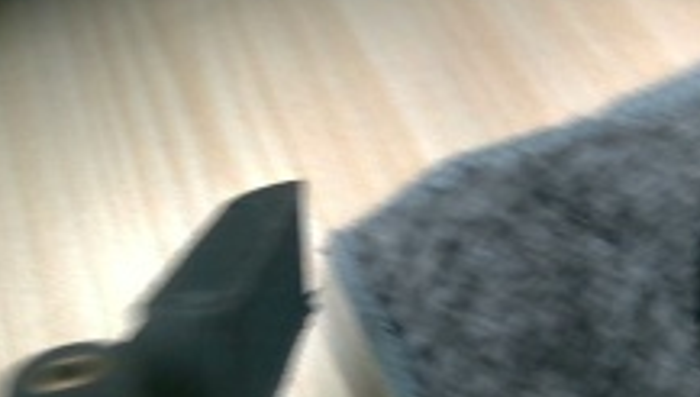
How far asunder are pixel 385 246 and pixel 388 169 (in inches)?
0.65

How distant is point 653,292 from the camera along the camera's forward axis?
12.3 centimetres

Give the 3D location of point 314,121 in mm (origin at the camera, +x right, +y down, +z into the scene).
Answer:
(-7, -16, 148)

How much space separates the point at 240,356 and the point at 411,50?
98 mm

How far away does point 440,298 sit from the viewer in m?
0.129

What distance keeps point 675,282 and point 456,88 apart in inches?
2.31

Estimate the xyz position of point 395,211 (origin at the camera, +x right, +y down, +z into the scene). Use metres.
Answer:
(0.009, 0.002, 0.137)

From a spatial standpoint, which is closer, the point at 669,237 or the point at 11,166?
the point at 669,237

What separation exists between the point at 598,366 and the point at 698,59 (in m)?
0.071

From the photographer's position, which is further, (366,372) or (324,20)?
(324,20)

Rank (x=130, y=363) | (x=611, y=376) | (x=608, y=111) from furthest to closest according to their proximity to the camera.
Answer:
(x=608, y=111)
(x=611, y=376)
(x=130, y=363)

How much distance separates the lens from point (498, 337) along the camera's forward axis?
0.124 metres

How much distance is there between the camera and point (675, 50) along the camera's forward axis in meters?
0.143

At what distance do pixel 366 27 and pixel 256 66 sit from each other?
2.5 cm

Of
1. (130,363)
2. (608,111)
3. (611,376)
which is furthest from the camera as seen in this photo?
(608,111)

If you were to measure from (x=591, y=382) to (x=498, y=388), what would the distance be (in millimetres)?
16

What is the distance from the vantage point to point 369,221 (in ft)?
0.449

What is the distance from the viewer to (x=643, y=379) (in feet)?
0.386

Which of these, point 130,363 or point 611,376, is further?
point 611,376

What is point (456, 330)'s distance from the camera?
126mm

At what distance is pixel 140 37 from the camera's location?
163 millimetres

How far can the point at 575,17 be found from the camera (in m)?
0.150

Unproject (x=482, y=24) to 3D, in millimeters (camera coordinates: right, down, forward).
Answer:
(30, -39, 152)
